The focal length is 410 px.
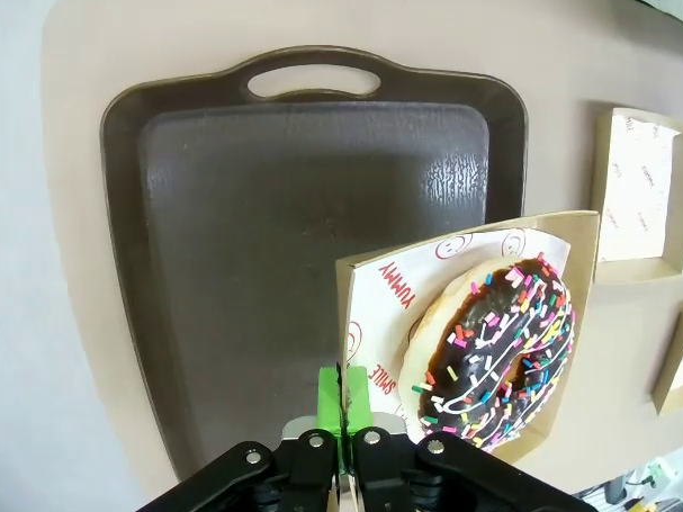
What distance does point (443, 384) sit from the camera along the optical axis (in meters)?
0.147

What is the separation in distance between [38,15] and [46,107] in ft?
0.275

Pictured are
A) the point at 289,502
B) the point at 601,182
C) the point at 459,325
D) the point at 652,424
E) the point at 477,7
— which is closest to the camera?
the point at 289,502

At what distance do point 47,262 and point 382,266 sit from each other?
0.981 ft

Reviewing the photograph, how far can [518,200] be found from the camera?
0.266 m

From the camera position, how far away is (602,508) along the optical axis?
710 millimetres

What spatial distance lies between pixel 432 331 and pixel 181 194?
20.8 centimetres

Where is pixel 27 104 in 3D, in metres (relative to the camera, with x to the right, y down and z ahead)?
(-0.251, -0.124, 0.240)

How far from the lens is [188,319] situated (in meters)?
0.303

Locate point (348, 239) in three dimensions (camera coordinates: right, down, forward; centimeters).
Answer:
(0.5, -1.2, 29.2)

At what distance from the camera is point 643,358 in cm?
36.3

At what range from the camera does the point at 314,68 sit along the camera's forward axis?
25.1cm

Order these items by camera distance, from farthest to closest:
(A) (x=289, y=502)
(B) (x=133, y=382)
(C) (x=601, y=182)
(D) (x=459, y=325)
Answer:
1. (B) (x=133, y=382)
2. (C) (x=601, y=182)
3. (D) (x=459, y=325)
4. (A) (x=289, y=502)

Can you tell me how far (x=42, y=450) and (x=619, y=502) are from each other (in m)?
1.077

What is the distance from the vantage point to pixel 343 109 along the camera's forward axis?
0.264 metres

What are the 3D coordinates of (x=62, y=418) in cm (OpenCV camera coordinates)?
(-29.3, 16.8, 33.2)

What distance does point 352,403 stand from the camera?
0.383ft

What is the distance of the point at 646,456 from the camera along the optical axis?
16.97 inches

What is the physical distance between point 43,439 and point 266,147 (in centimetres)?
41.0

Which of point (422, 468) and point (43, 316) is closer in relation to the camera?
point (422, 468)

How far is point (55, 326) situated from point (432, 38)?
0.390m

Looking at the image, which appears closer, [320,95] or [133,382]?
[320,95]
